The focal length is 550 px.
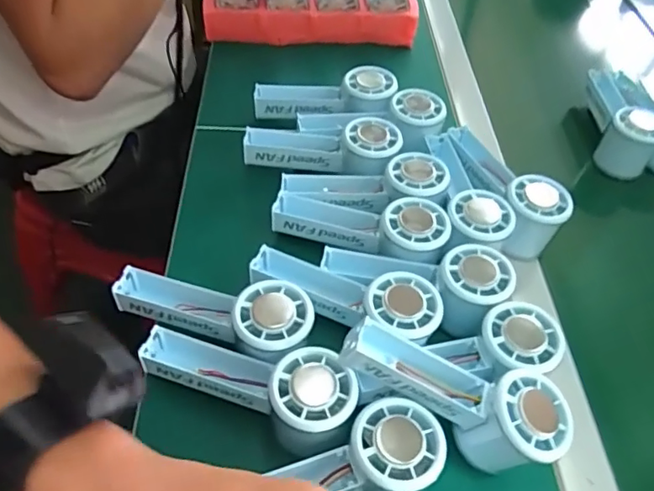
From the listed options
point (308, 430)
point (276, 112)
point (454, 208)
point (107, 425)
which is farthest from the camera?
point (276, 112)

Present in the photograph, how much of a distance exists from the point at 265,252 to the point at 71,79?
28.8 centimetres

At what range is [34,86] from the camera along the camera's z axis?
0.679 meters

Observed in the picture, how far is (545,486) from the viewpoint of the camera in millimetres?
379

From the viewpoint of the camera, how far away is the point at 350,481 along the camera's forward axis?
0.339m

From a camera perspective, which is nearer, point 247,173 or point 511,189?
point 511,189

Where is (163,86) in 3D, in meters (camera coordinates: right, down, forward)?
(-0.219, -0.213, 0.733)

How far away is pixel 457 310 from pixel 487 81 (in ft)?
5.078

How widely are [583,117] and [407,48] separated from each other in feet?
0.819

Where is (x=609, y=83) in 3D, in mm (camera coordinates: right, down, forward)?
(342, -196, 665)

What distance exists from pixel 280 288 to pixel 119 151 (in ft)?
1.387

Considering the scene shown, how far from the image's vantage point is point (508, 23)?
173.5 cm

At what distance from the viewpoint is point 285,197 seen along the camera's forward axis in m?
0.494

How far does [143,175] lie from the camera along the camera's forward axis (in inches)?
28.45

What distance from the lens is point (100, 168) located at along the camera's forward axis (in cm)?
71.7

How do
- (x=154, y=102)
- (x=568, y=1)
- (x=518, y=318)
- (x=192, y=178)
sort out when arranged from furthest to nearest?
(x=568, y=1) > (x=154, y=102) > (x=192, y=178) > (x=518, y=318)

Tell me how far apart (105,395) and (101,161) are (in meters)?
0.523

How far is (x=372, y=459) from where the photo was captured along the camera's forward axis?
33.1 centimetres

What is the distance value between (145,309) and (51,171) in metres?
0.400

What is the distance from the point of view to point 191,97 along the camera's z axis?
2.490 ft

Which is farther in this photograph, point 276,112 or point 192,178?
point 192,178

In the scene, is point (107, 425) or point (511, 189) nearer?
point (107, 425)

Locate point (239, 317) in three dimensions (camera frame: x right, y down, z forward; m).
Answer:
(-0.062, 0.051, 0.386)
